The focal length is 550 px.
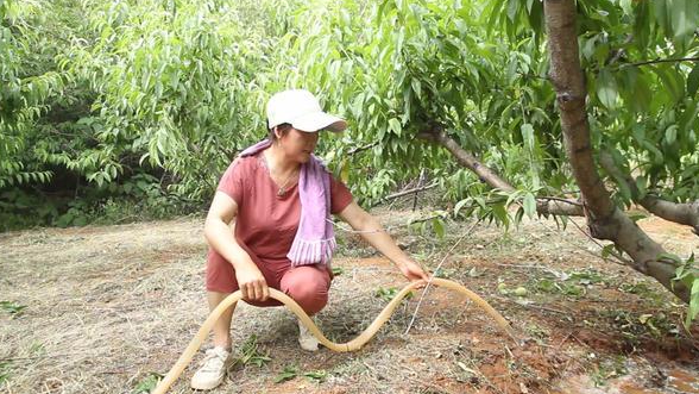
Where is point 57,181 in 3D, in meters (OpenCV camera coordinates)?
(-4.29, -0.23, 8.03)

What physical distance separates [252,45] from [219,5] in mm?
348

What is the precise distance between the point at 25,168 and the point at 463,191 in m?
6.35

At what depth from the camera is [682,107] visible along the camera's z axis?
5.38 feet

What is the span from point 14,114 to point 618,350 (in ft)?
12.3

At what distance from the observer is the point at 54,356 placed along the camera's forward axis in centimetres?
202

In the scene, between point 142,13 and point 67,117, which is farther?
point 67,117

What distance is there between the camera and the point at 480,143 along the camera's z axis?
7.69ft

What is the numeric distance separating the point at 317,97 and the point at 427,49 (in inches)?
23.9

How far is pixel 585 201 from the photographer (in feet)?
5.14

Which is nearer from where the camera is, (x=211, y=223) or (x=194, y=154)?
(x=211, y=223)

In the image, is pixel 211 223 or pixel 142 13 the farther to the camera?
pixel 142 13

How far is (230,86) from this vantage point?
345 cm

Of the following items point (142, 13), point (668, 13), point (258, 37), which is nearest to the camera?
point (668, 13)

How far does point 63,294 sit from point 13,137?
2.39 meters

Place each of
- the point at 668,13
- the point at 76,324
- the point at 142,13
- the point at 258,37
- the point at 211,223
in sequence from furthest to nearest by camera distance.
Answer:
the point at 258,37, the point at 142,13, the point at 76,324, the point at 211,223, the point at 668,13

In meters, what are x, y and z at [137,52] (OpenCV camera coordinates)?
(-1.19, -0.80, 3.05)

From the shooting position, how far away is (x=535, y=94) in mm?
1767

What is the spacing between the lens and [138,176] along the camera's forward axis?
8042 mm

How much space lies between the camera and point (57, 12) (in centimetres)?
655

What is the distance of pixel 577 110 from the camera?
1.21 meters

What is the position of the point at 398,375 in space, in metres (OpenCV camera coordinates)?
(0.16, 0.57, 1.76)

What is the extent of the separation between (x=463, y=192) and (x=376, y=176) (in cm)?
124
